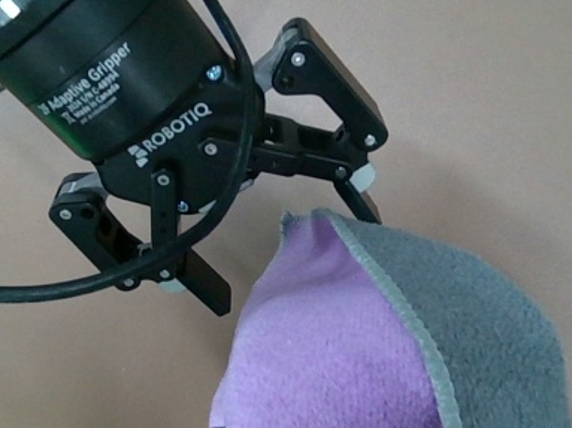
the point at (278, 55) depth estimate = 23 cm
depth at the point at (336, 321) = 17 cm
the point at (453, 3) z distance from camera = 47 cm
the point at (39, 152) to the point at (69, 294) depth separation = 39 cm
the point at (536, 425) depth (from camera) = 15 cm
